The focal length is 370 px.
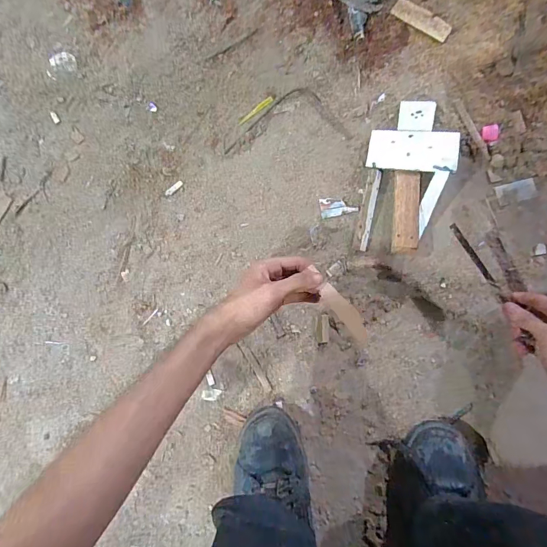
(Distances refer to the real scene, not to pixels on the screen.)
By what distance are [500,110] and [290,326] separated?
447mm

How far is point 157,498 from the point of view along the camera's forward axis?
53.7 centimetres

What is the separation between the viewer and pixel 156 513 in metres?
0.54

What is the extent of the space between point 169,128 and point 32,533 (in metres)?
0.54

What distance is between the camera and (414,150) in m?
0.54

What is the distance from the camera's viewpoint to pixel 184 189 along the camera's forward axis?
23.24 inches

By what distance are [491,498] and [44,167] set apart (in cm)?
82.6

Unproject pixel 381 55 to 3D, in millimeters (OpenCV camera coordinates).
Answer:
(170, -342, 576)

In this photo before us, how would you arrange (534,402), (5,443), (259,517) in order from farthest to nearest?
(5,443) > (534,402) > (259,517)

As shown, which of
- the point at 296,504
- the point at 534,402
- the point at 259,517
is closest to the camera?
the point at 259,517

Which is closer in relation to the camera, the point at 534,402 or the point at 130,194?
the point at 534,402

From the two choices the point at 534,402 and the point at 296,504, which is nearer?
the point at 296,504

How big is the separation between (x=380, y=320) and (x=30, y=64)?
723 millimetres

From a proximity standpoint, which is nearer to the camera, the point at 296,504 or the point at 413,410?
the point at 296,504

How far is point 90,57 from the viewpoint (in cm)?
62.4

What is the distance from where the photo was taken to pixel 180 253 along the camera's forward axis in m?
0.58

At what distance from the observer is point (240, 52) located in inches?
23.74

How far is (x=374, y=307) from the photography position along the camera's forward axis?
540 mm

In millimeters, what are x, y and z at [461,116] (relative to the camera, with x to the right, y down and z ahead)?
(283, -238, 554)

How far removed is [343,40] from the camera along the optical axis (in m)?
0.59

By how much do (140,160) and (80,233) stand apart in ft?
0.49

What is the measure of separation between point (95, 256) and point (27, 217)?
13.6cm

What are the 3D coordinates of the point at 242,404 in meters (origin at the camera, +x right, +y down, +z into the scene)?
(-0.046, 0.192, 0.539)
